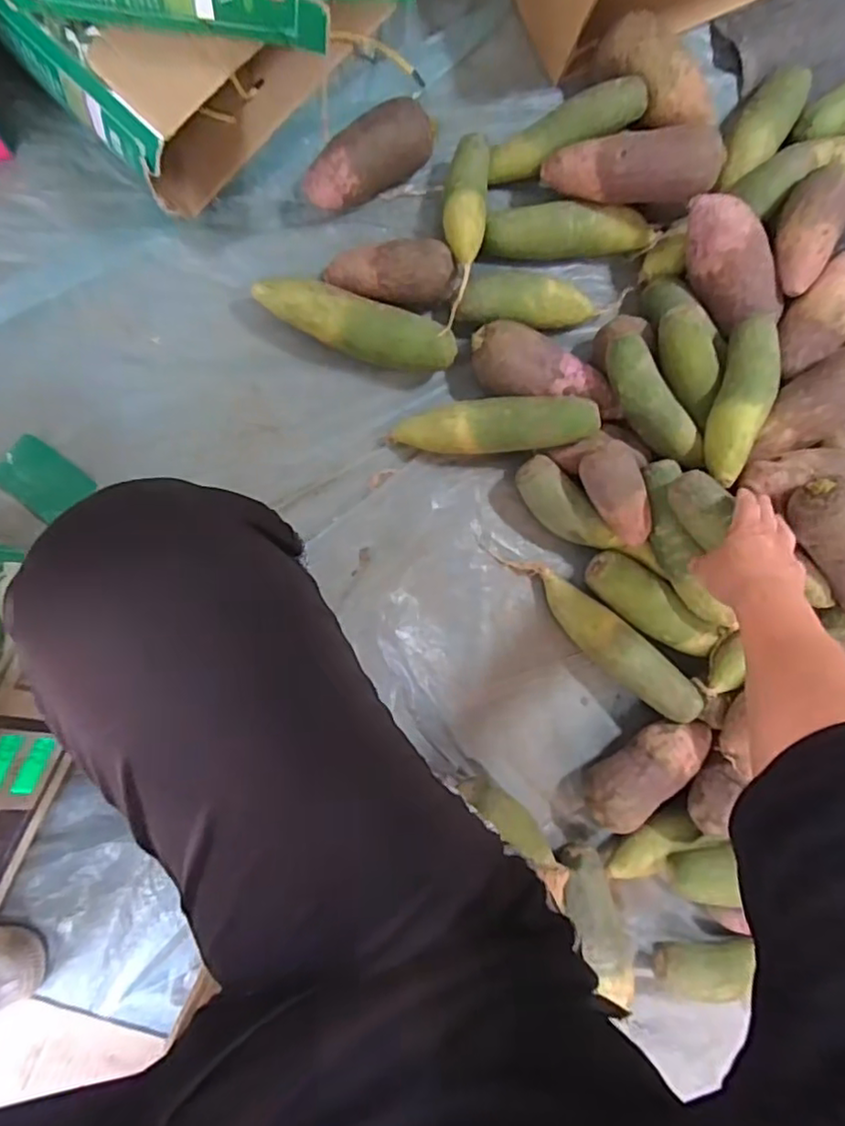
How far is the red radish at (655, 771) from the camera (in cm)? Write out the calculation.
Edge pixels: (595, 823), (705, 725)
Actual size ≈ 16.6 cm
Size in pixels = √((705 - 595)² + (823 - 725)²) = 147 px
Focal length ≈ 620 px
Distance = focal length · actual size / size in pixels = 620 · 16.6 / 147 = 70.0 cm
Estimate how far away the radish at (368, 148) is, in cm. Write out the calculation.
Edge pixels: (306, 200), (430, 118)
Actual size ≈ 15.9 cm
Size in pixels = √((430 - 306)² + (200 - 118)²) = 149 px
Distance = focal length · actual size / size in pixels = 620 · 15.9 / 149 = 66.2 cm
